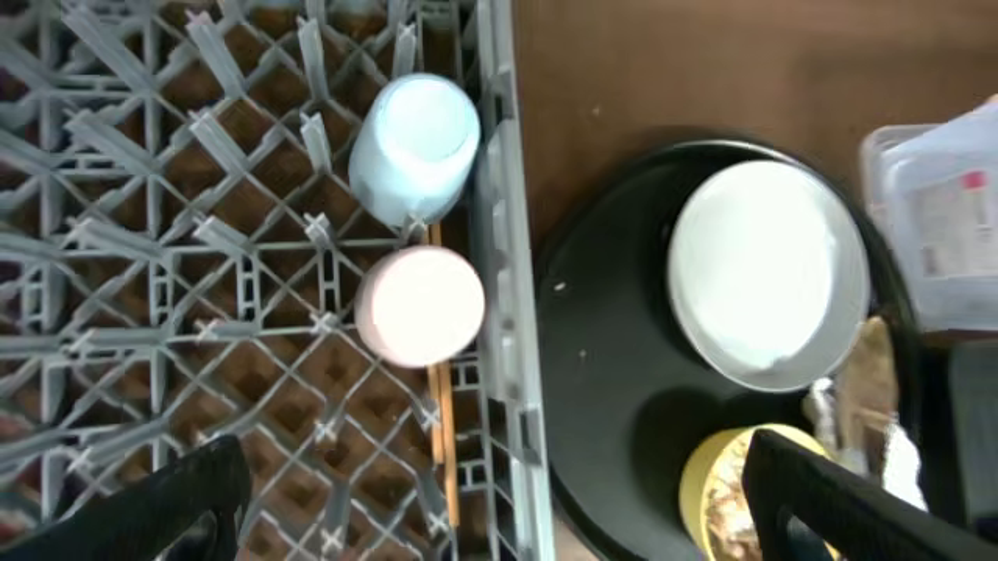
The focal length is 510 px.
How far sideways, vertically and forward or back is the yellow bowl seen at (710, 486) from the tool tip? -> 15.0 centimetres right, then 21.8 centimetres down, then 18.7 centimetres forward.
